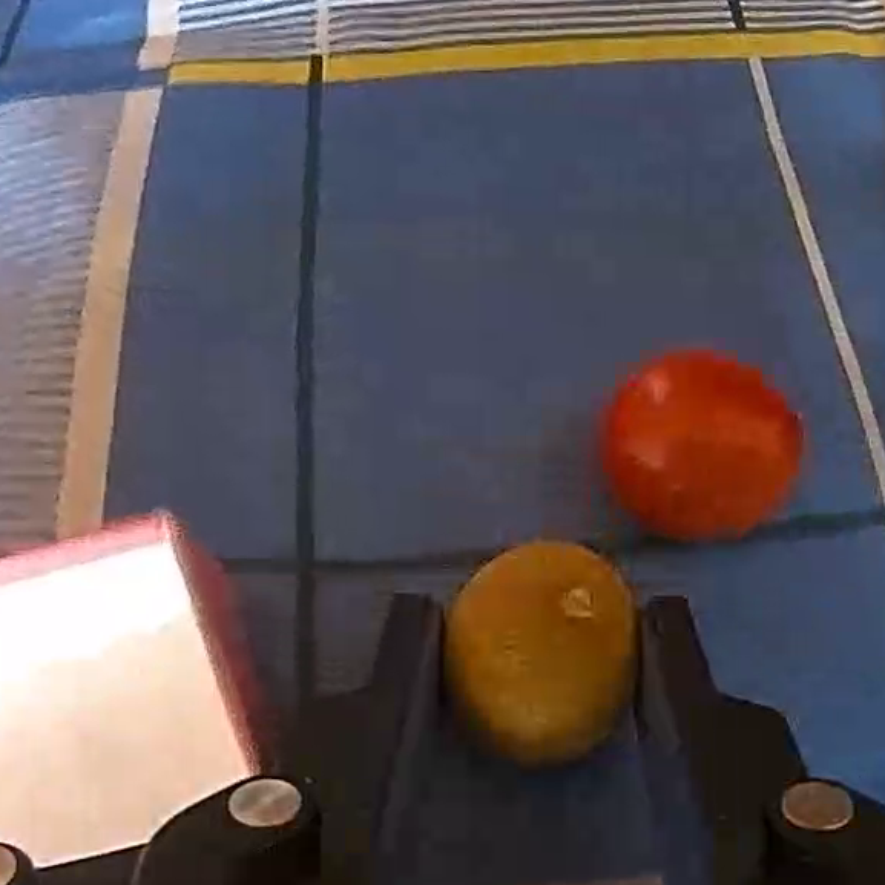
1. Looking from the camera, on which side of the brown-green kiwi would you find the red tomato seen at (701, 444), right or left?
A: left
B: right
B
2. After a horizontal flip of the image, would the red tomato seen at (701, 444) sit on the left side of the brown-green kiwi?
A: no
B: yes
B
